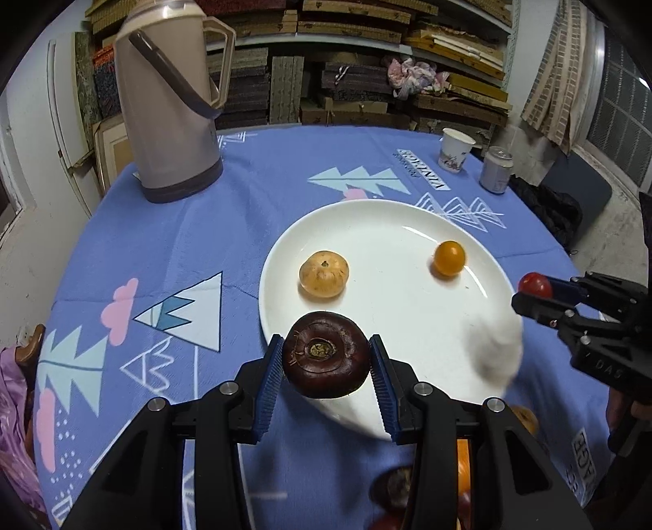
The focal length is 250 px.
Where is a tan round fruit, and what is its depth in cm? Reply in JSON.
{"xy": [324, 273], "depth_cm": 21.0}
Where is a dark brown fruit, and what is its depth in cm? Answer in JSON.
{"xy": [326, 354], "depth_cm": 10.7}
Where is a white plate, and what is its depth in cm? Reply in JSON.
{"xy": [367, 228], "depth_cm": 28.7}
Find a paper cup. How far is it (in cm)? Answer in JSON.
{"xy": [455, 150], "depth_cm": 41.7}
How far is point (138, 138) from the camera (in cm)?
25.0
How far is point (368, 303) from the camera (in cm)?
23.2
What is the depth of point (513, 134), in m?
1.12
